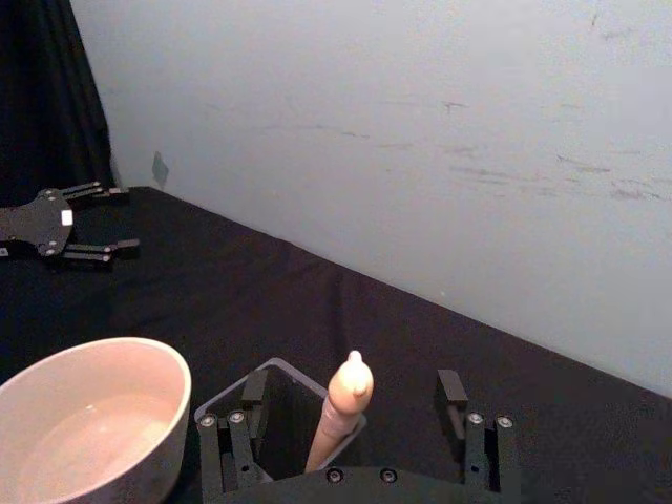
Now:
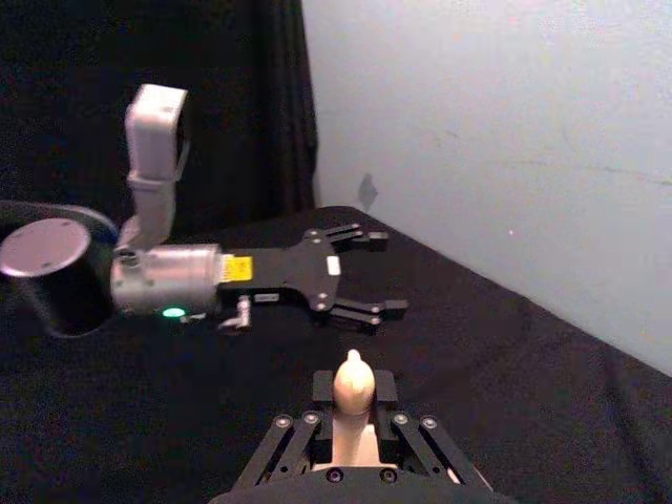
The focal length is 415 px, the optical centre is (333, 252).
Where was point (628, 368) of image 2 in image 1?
[350, 276]
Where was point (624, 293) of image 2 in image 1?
[345, 222]
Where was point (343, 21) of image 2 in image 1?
[107, 0]
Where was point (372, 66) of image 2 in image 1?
[141, 46]
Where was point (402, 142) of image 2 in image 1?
[179, 118]
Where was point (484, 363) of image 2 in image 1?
[244, 292]
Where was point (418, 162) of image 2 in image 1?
[195, 135]
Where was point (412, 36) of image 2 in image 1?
[168, 17]
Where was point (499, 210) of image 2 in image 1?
[259, 170]
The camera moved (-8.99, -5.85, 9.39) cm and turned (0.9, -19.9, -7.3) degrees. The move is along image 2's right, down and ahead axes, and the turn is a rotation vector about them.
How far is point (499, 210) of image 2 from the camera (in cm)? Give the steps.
In image 1: (259, 170)
Lens distortion: small
Corrected for the turn = (259, 170) rotated by (-0.9, 19.9, 7.3) degrees = (415, 177)
Disparity in x = 415 − 499 = -84 px
Pixels from centre = 415 − 333 = 82 px
Depth = (focal length × move right − pixels from centre × move ahead) ÷ disparity = (415 × (-8.99) − 82 × 9.39) ÷ (-84) = (-3730.85 − 769.98) ÷ (-84) = -4500.83 ÷ (-84) = 53.6 cm
